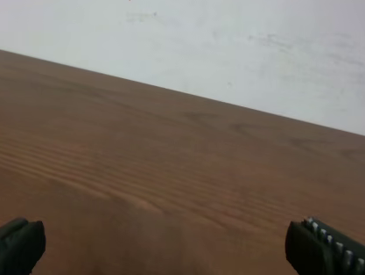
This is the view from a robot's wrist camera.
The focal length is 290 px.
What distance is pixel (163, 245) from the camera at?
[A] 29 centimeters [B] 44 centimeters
A
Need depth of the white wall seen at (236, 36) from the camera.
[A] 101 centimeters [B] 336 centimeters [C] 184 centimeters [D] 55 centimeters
D
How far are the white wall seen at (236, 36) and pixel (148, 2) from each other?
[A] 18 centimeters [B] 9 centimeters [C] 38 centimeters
A
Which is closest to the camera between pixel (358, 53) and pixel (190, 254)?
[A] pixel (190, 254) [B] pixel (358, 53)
A
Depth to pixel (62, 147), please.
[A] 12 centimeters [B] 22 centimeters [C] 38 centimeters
C
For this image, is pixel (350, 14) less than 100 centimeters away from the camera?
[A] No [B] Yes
B
